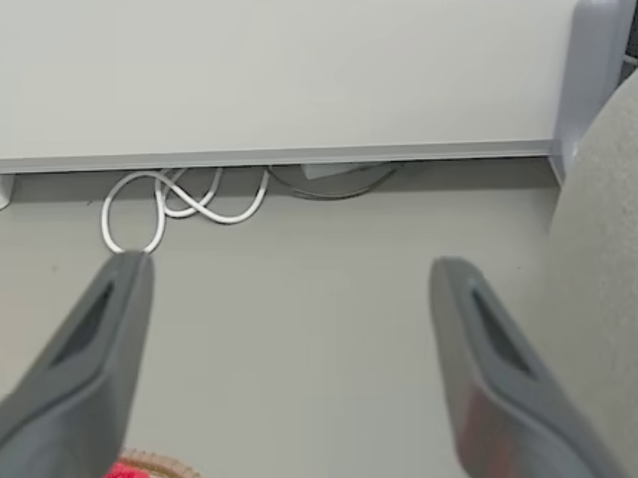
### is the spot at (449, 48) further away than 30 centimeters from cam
yes

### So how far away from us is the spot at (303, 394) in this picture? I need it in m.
0.623

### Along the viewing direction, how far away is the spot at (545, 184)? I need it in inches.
32.0

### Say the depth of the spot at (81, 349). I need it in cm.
8.6

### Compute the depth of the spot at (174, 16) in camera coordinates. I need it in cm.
67.1

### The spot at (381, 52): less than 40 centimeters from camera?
no

